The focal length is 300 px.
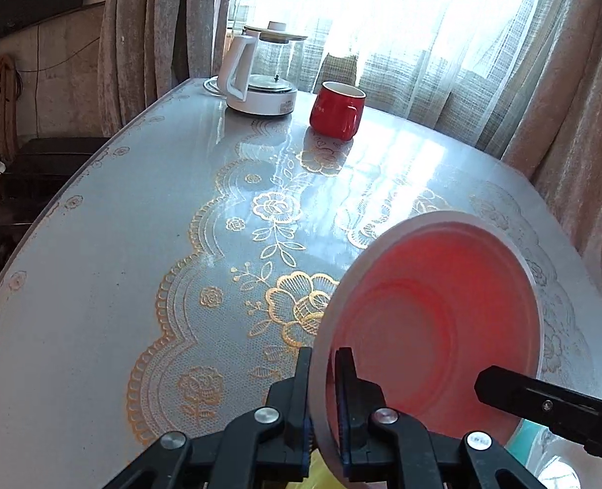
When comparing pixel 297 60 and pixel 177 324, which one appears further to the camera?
pixel 297 60

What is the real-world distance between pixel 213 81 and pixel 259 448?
0.721 m

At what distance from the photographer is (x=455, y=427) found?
0.386 feet

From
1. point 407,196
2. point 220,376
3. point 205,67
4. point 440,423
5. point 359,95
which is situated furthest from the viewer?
point 205,67

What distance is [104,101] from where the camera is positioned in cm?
90.4

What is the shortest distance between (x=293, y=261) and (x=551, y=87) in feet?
3.312

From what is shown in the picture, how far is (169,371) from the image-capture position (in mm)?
195

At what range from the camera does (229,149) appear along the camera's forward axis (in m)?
0.420

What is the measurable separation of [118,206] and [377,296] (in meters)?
0.305

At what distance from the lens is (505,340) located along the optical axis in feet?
0.387

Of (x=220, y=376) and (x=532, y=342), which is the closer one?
(x=532, y=342)

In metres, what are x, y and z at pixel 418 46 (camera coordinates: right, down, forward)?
(0.350, -0.637, 0.755)

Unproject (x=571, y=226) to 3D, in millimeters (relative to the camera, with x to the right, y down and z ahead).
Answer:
(933, -94, 741)

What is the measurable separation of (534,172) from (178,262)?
1141 millimetres

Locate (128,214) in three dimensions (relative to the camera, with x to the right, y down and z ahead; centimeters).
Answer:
(-19.1, -3.7, 29.6)

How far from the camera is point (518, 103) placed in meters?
0.772

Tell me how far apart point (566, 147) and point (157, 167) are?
111.8 cm

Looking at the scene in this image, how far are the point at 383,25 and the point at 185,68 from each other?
24.77 inches

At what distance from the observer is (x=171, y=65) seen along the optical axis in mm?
733

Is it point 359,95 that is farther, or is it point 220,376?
point 359,95

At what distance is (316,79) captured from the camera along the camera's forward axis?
0.885m

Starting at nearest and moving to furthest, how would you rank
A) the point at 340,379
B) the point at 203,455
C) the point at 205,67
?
1. the point at 203,455
2. the point at 340,379
3. the point at 205,67

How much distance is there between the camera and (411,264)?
0.129 m
